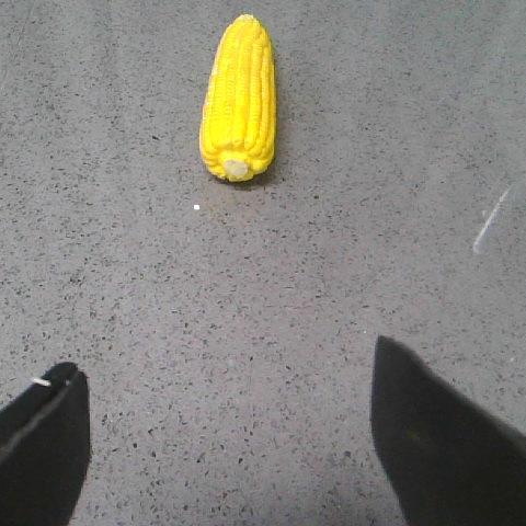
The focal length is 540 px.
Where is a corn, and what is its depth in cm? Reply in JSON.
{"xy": [238, 130], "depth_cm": 34.4}
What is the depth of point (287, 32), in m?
0.49
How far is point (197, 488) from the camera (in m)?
0.26
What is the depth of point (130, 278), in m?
0.33
